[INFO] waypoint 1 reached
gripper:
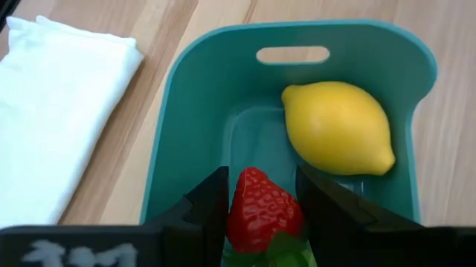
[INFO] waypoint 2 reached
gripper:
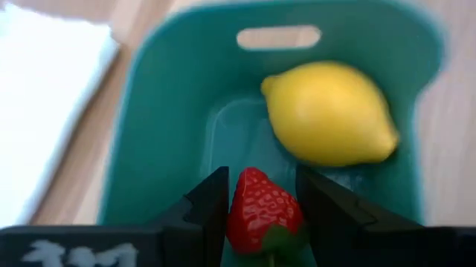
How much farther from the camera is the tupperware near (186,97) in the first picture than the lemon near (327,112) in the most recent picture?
25 mm
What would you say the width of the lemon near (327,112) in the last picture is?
About 45 mm
